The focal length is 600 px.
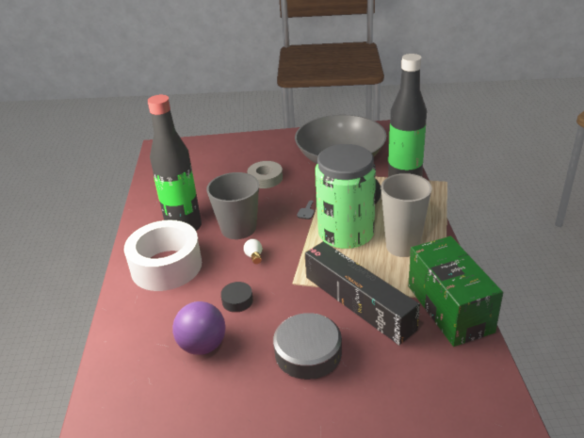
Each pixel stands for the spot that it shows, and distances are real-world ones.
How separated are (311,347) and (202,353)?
5.44 inches

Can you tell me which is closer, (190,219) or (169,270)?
(169,270)

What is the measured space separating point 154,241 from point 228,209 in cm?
12.8

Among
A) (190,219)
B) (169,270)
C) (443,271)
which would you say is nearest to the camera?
(443,271)

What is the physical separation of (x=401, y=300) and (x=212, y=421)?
27.2cm

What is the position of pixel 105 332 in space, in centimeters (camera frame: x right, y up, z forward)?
(-25.4, -15.4, 82.4)

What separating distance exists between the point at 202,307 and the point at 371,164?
314mm

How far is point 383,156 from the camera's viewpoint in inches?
45.14

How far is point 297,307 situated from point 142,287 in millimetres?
233

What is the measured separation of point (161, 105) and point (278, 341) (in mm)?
376

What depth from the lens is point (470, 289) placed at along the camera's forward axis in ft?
2.429

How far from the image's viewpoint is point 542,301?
1.990 metres

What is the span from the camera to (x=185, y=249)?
0.881 m

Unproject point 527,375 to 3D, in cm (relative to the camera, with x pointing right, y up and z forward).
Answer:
(68.5, -45.5, 176.2)

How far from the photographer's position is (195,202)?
0.971 metres

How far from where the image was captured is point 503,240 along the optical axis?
225.1 cm

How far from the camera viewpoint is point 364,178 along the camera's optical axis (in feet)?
2.819

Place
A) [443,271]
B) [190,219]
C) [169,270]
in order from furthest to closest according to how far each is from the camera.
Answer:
[190,219]
[169,270]
[443,271]

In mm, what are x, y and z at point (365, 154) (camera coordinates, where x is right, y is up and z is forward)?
(109, 94, 878)

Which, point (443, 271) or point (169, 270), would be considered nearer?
point (443, 271)

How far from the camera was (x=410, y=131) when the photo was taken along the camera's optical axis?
0.982m

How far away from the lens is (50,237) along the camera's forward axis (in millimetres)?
2434
